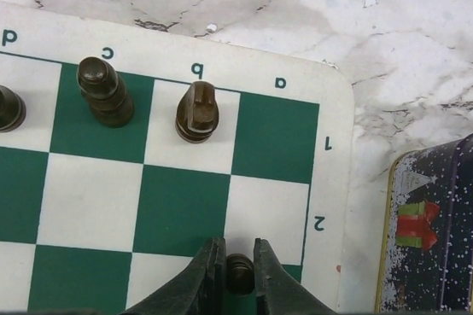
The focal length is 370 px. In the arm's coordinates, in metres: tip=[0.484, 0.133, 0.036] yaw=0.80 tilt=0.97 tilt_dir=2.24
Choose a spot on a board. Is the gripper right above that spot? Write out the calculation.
Board: at (54, 214)
Spot straight below the gripper: (236, 246)
Gap right in the picture ~ -0.074 m
Gap up in the picture ~ 0.013 m
Picture right, in the arm's axes = (cos(yaw), sin(yaw)) = (cos(0.80), sin(0.80)) = (0.697, 0.717)
Picture up, in the arm's axes = (-sin(yaw), cos(yaw)) = (-0.717, 0.697)
Move = gap right * picture right + gap up * picture up = -0.074 * (0.697, 0.717) + 0.013 * (-0.717, 0.697) = (-0.061, -0.044) m
New position = tip + move = (0.484, 0.133) + (-0.061, -0.044) = (0.423, 0.089) m
Length of the move = sqrt((-0.061)**2 + (-0.044)**2) = 0.075 m
Lined up (within 0.02 m)? 0.075 >= 0.02, so no
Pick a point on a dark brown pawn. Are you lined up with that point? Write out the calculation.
Dark brown pawn: at (102, 84)
Spot straight below the gripper: (236, 246)
Gap right in the picture ~ -0.049 m
Gap up in the picture ~ 0.053 m
Picture right, in the arm's axes = (cos(yaw), sin(yaw)) = (cos(0.80), sin(0.80)) = (0.697, 0.717)
Picture up, in the arm's axes = (-sin(yaw), cos(yaw)) = (-0.717, 0.697)
Move = gap right * picture right + gap up * picture up = -0.049 * (0.697, 0.717) + 0.053 * (-0.717, 0.697) = (-0.072, 0.002) m
New position = tip + move = (0.484, 0.133) + (-0.072, 0.002) = (0.412, 0.135) m
Length of the move = sqrt((-0.072)**2 + 0.002**2) = 0.072 m
Lined up (within 0.02 m)? 0.072 >= 0.02, so no
